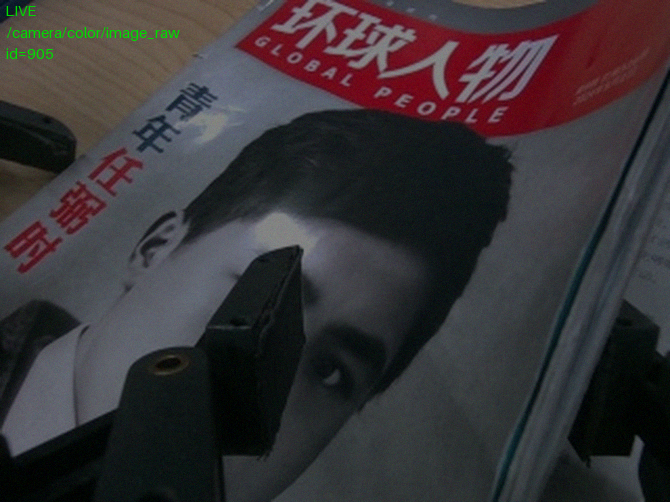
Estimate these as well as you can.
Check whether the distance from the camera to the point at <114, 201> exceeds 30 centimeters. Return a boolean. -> false
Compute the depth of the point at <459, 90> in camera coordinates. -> about 15.2 centimeters
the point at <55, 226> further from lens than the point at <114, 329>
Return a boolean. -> true
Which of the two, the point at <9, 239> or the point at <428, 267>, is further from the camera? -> the point at <9, 239>
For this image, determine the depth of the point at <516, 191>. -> about 10.8 centimeters
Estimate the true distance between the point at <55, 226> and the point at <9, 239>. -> about 1.8 centimeters
